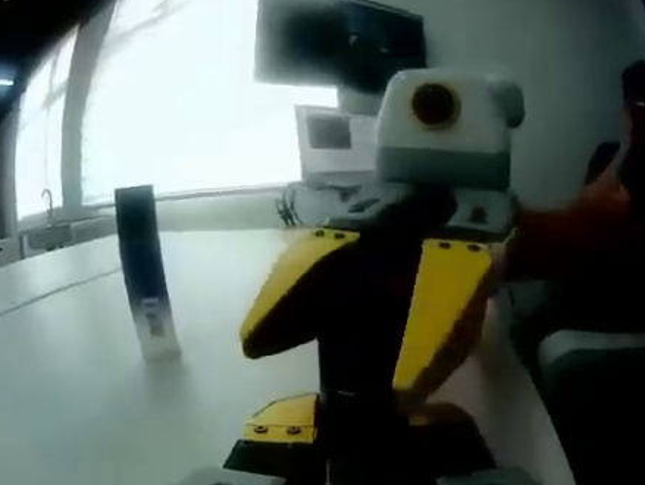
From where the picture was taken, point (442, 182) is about 17.3 cm away.
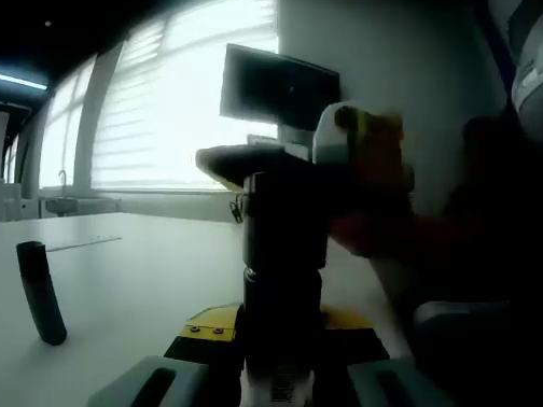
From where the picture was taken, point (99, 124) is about 174.1 cm away.
